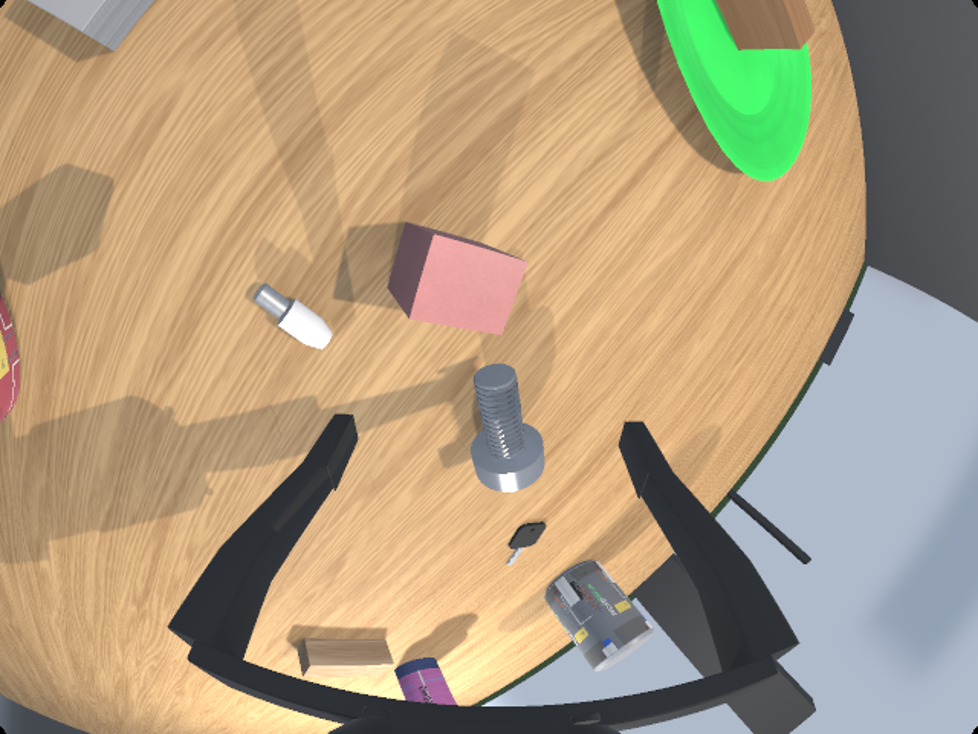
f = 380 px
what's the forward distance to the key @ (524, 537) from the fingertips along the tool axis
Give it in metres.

0.065

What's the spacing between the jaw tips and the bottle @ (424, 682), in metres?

0.362

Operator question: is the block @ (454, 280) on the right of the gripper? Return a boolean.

False

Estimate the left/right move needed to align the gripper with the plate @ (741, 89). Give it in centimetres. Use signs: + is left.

-17.3

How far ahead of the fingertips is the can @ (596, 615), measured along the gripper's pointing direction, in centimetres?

3.8

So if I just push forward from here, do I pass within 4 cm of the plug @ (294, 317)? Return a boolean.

False

